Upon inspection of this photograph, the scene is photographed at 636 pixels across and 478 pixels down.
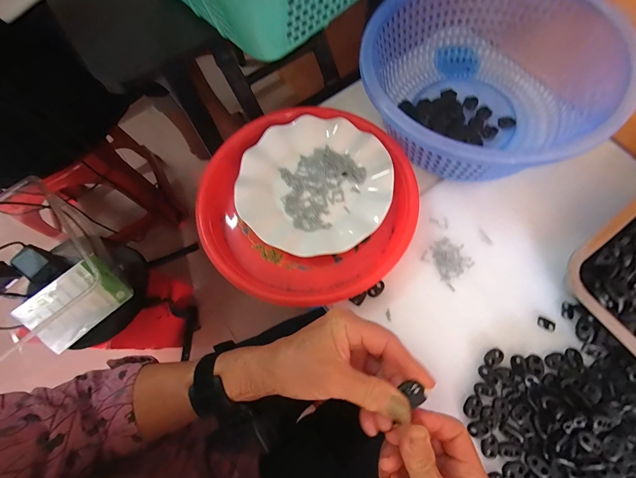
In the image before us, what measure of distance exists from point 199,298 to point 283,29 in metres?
0.92

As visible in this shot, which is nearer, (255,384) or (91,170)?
(255,384)

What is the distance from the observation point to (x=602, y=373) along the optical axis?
1.039 ft

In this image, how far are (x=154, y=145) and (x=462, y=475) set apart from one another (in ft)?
5.18

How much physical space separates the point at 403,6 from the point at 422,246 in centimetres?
29.9

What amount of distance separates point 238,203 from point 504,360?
33.8 cm

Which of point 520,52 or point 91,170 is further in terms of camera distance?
point 91,170

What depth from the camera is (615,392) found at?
30.1 centimetres

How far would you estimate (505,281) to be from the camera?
0.35 meters

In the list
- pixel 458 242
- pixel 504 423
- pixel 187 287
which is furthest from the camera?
pixel 187 287

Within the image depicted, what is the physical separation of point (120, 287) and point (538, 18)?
858 mm

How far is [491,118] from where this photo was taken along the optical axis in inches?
16.28

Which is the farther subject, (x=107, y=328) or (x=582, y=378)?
(x=107, y=328)

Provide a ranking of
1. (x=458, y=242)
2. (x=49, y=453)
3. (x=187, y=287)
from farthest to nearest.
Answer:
(x=187, y=287)
(x=458, y=242)
(x=49, y=453)

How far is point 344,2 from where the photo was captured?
0.34 metres

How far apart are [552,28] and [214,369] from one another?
0.55 m

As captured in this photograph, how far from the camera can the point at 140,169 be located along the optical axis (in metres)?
1.19

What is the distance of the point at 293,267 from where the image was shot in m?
0.36

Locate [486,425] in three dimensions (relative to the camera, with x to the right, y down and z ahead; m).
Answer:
(0.163, 0.181, 0.301)

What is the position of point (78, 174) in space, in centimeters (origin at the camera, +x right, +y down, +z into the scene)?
(-57.5, -15.4, 74.2)

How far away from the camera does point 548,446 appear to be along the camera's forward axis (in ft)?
0.94

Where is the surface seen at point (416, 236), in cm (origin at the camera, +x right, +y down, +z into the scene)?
(11.7, -0.3, 36.7)

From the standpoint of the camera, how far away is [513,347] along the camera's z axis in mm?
326
